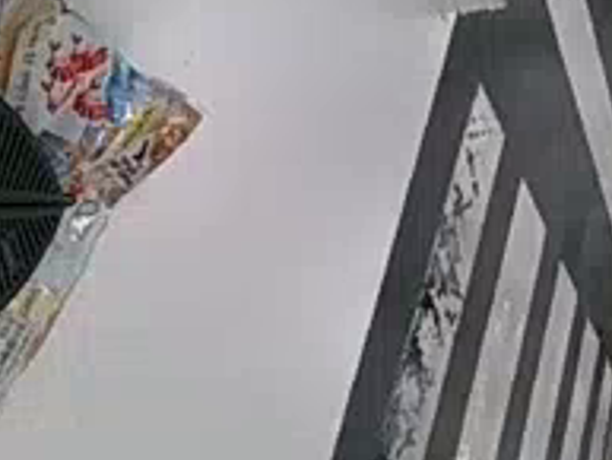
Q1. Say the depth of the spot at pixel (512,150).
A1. 3.10 meters

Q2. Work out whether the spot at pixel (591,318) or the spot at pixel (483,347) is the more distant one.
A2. the spot at pixel (591,318)

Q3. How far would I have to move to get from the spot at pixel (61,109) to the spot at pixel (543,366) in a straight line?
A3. 3.96 meters

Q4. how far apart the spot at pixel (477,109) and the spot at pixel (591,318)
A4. 2.73 meters

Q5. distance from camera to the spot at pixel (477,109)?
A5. 2.68 meters

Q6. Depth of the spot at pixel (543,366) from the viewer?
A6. 3.86 meters

